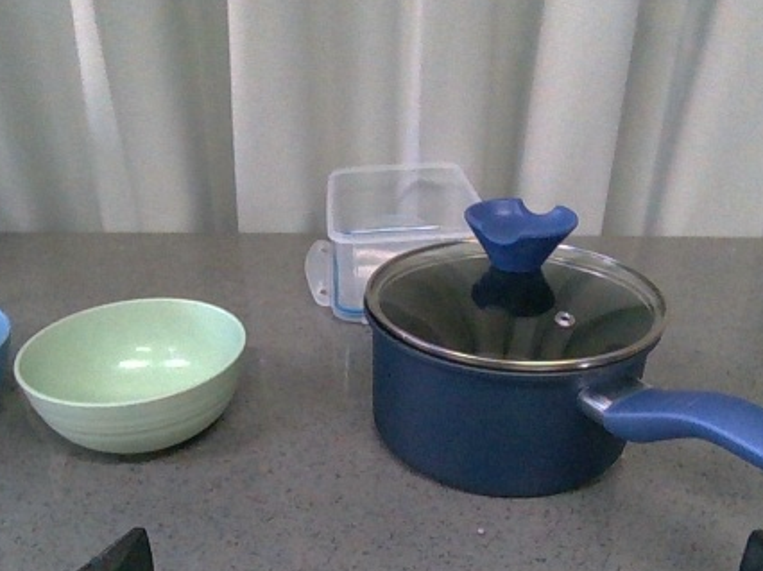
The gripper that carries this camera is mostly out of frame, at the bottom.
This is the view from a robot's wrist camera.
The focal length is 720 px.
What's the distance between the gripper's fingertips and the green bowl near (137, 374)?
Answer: About 0.425 meters straight-line.
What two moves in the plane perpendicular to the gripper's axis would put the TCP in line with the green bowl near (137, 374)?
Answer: Shift 0.172 meters left and 0.167 meters down.
